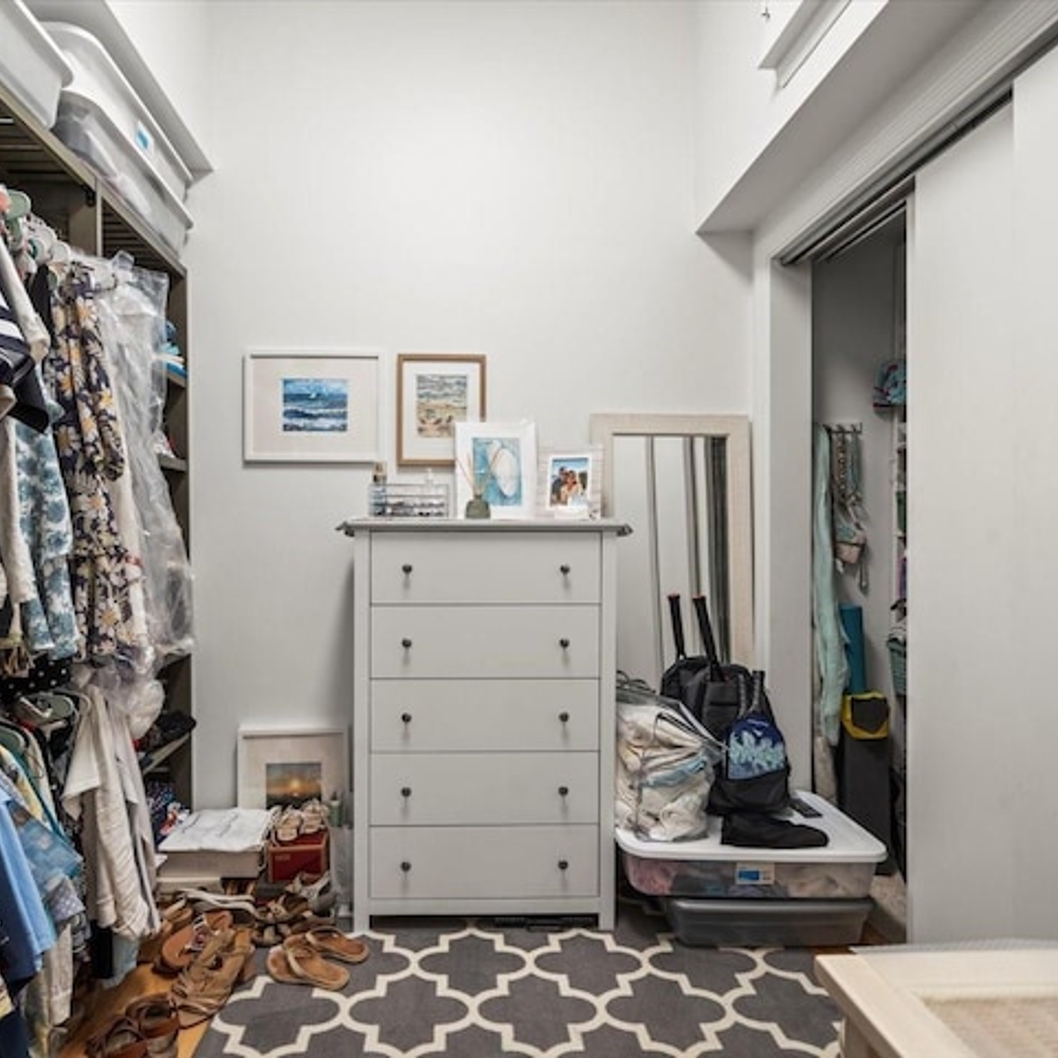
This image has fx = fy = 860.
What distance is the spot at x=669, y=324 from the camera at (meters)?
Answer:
Approximately 3.01 m.
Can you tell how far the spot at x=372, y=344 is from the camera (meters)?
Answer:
Approximately 2.98 m.
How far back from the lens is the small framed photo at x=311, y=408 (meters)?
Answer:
Approximately 2.97 m.
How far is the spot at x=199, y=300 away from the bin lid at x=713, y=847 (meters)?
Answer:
Approximately 2.41 m.
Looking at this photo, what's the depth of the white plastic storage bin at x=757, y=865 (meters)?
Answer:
Approximately 2.41 m.
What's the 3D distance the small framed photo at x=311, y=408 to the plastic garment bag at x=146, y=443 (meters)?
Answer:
Approximately 0.74 m.
